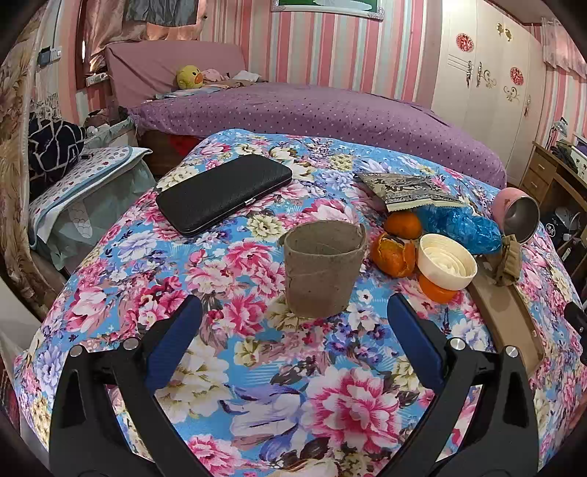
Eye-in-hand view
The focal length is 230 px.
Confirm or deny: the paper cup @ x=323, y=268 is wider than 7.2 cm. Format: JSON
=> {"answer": false}
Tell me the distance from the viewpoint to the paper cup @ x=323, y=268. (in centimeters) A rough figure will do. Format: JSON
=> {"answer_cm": 12}
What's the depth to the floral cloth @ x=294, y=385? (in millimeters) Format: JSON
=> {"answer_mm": 108}
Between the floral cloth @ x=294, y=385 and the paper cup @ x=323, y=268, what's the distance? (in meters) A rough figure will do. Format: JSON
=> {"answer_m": 0.07}
